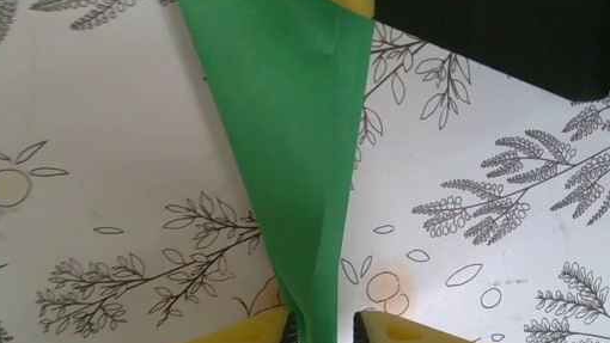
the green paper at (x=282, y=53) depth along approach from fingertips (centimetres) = 3.3
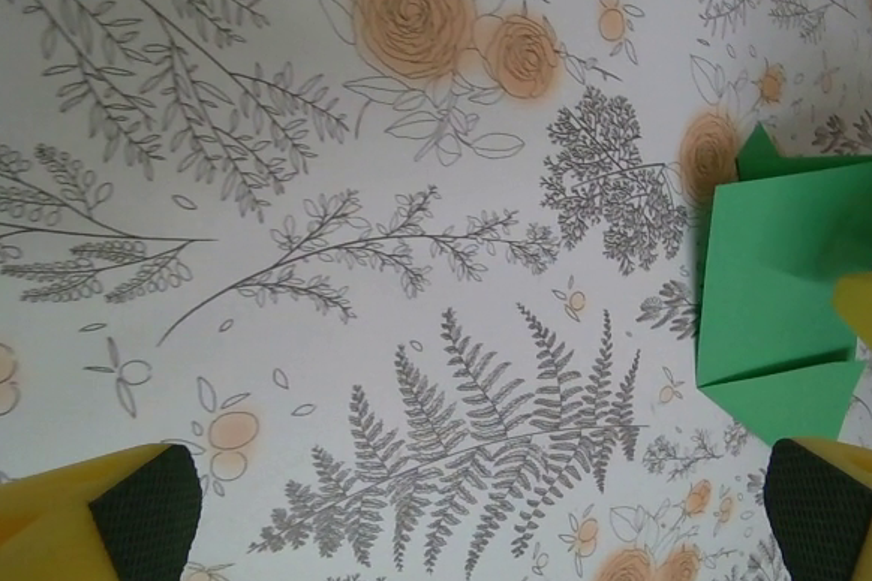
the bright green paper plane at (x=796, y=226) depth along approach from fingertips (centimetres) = 16.3
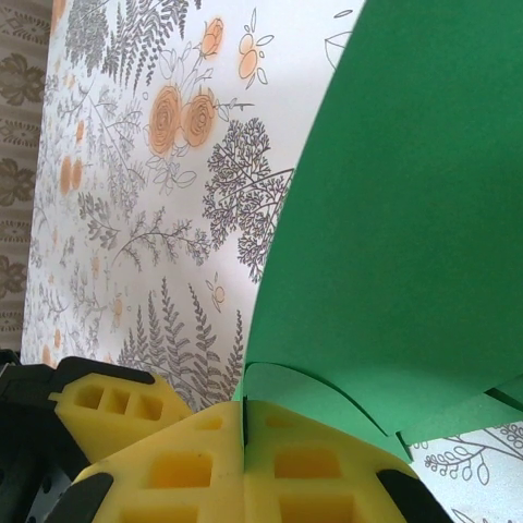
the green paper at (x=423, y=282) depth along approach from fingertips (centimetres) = 0.6
